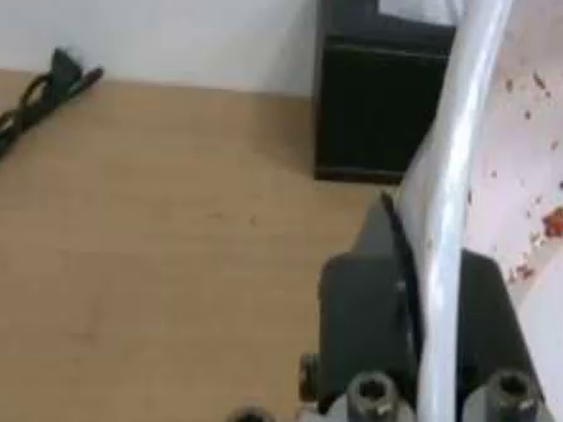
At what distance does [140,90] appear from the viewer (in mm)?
602

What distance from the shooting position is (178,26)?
1.947 feet

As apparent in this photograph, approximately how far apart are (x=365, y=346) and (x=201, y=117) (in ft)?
1.576

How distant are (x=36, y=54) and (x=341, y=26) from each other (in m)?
0.307

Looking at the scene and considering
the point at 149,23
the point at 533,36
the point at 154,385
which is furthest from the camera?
the point at 149,23

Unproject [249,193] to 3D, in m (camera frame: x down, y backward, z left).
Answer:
(-0.010, -0.496, 0.024)

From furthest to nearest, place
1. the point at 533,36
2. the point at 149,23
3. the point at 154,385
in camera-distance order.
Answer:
the point at 149,23 > the point at 154,385 > the point at 533,36

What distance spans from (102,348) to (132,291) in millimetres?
43

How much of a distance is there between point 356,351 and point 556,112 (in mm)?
118

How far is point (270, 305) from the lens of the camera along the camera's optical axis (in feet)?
1.338

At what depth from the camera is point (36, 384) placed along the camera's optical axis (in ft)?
1.176

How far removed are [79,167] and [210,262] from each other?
0.468 feet

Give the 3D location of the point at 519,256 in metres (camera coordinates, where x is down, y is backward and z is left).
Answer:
(0.011, -0.187, -0.075)

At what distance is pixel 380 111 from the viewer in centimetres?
48.1

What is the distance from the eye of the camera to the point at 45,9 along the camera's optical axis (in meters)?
0.593

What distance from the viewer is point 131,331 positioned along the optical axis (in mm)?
390

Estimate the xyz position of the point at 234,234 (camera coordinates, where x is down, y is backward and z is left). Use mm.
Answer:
(13, -459, 33)

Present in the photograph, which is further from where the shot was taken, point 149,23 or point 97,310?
point 149,23

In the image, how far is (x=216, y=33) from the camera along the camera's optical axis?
0.595 metres

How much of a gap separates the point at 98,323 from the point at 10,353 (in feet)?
0.163

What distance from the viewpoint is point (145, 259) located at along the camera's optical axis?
1.427 ft

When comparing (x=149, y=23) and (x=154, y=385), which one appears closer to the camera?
(x=154, y=385)
